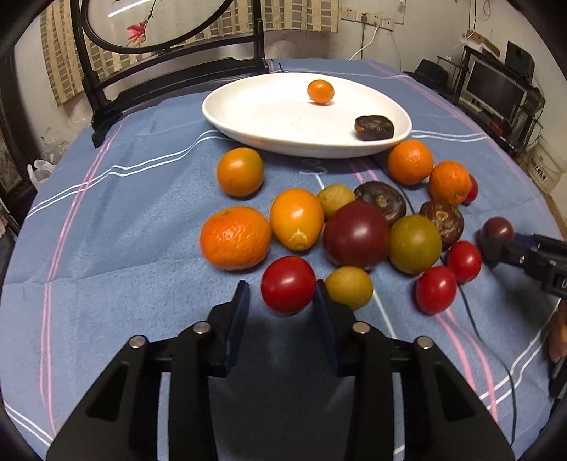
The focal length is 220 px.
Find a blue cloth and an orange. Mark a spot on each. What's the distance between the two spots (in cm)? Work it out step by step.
Blue cloth: at (107, 263), depth: about 13.3 cm
Orange: at (235, 239), depth: about 11.2 cm
Gap across the image: about 11.8 cm
Depth gap = 13.3 - 11.2 = 2.1 cm
Straight-line distance = sqrt(gap across the image^2 + depth gap^2) = sqrt(11.8^2 + 2.1^2) = 12.0 cm
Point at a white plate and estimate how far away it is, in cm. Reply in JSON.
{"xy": [268, 111], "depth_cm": 25.2}
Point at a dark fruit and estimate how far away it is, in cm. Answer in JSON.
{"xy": [357, 232], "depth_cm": 10.9}
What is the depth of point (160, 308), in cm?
11.7
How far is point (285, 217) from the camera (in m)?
0.125
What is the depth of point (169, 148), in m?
0.224
